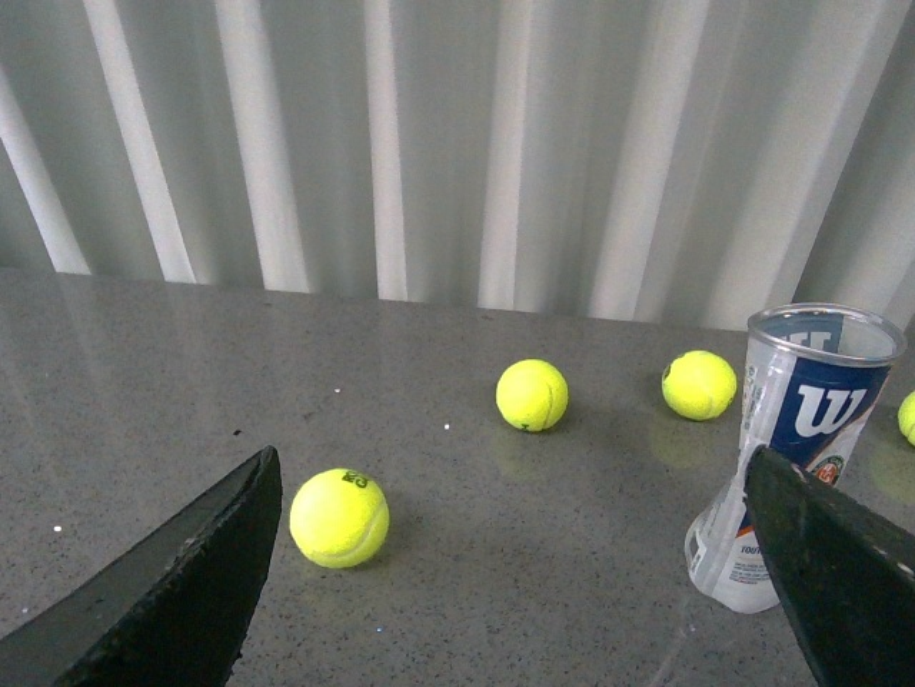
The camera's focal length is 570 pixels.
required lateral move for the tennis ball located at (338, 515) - Left.
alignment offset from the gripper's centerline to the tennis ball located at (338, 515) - 3.4 in to the left, 8.2 in down.
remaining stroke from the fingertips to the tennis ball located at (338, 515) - 7.5 in.
